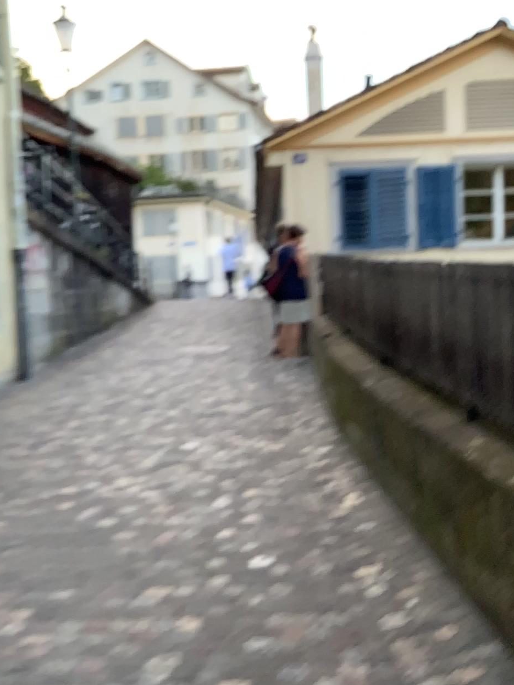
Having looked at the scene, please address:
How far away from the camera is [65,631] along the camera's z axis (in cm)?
321

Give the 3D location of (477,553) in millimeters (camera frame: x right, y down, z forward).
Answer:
(797, 761, 3166)

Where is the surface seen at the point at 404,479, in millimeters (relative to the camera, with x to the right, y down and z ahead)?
(742, 691, 4448)

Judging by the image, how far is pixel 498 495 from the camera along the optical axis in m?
2.92

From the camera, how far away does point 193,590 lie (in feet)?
11.7

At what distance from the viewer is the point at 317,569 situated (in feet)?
12.3

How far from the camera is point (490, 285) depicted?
128 inches

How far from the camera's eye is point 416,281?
4.36 meters

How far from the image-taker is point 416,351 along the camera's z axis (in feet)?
15.0

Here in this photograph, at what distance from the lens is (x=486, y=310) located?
334cm

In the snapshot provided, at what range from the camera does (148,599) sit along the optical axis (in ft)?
11.4

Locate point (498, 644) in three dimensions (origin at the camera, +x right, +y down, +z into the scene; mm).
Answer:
(803, 1003, 2918)
